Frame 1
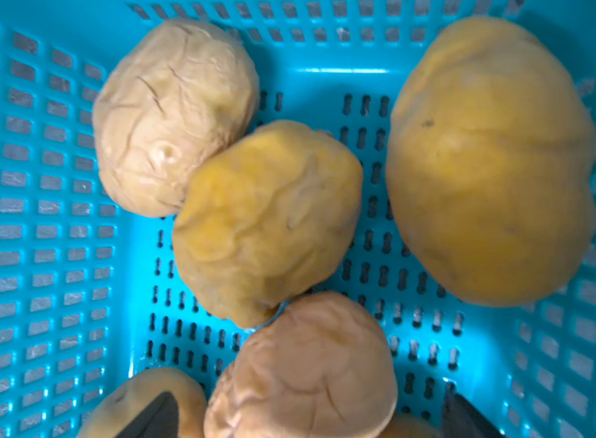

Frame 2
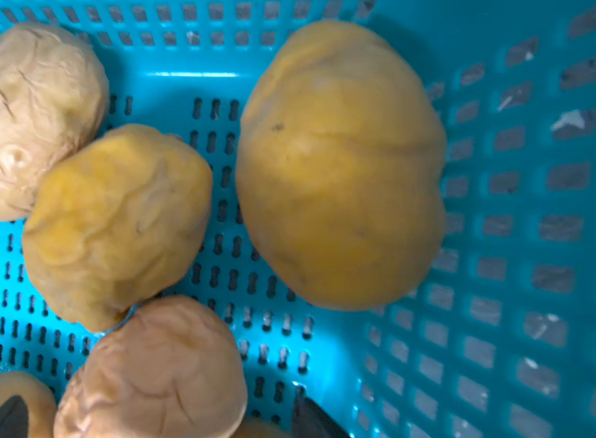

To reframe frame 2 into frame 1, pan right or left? left
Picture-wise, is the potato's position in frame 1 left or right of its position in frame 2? right
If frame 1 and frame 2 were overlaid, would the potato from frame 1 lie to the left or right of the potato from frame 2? right
